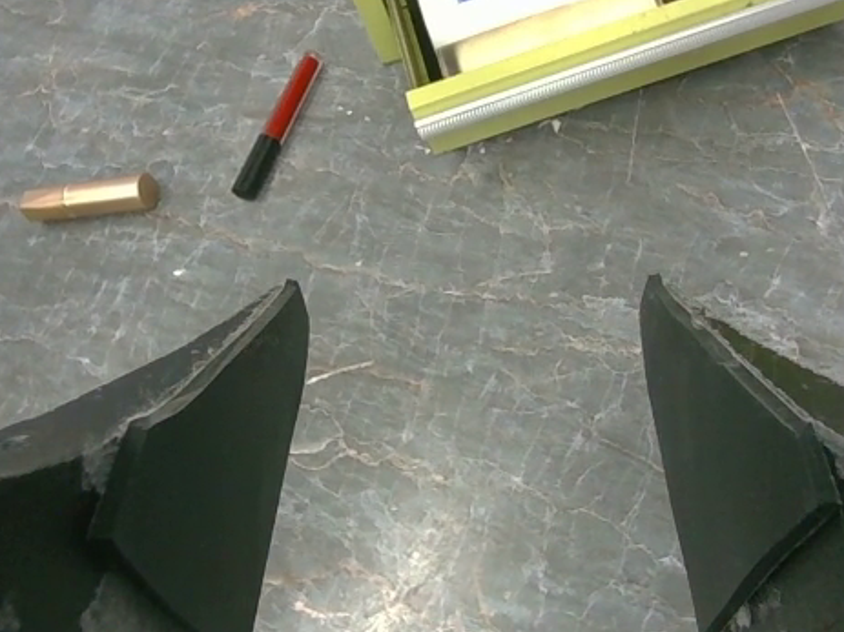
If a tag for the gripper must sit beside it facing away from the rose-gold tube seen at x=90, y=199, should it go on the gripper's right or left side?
Right.

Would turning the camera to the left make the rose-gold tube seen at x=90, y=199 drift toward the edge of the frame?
No.

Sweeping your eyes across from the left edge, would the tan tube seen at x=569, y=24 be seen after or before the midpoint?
After.

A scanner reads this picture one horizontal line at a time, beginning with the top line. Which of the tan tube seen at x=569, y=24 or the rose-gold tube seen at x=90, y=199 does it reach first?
The tan tube.

